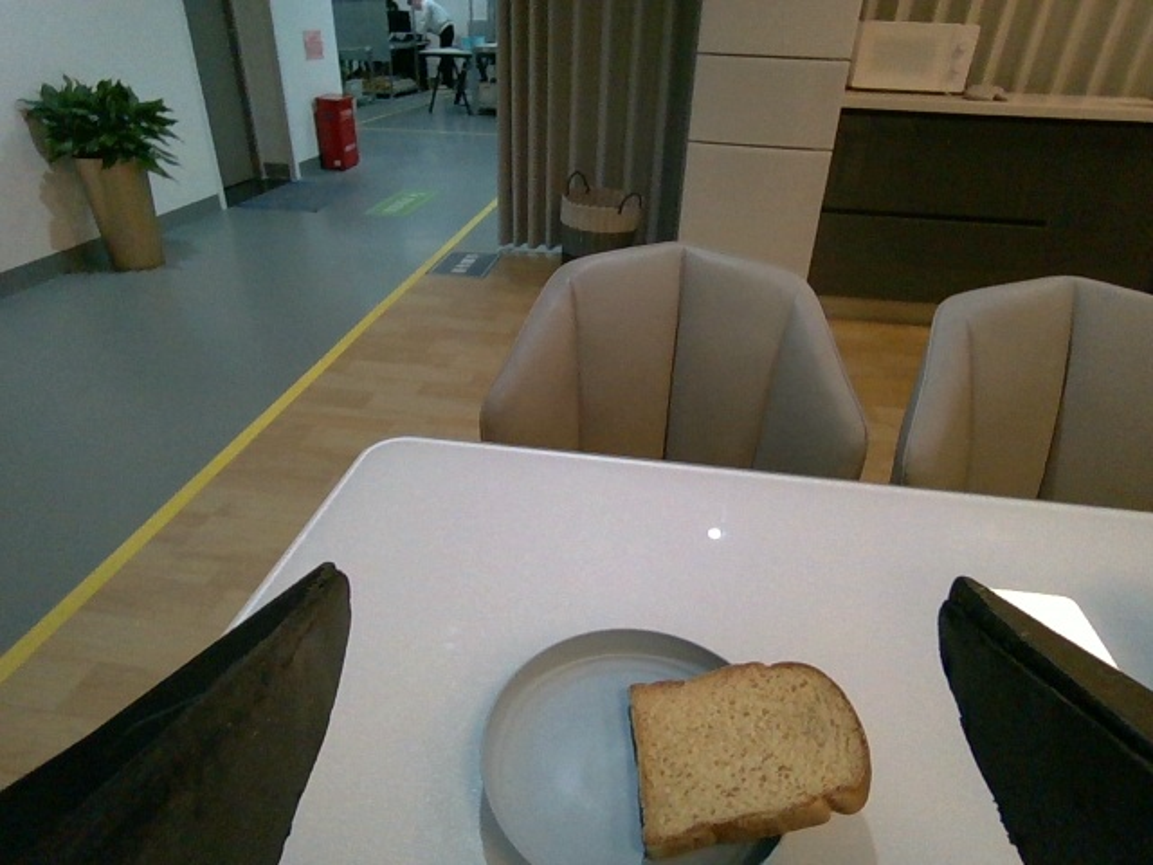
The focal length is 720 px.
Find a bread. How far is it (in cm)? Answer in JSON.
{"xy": [750, 748], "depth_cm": 42.3}
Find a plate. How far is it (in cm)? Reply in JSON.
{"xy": [559, 764], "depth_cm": 45.6}
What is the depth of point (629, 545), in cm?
68.6
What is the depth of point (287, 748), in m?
0.083
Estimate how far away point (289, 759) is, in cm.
8.4
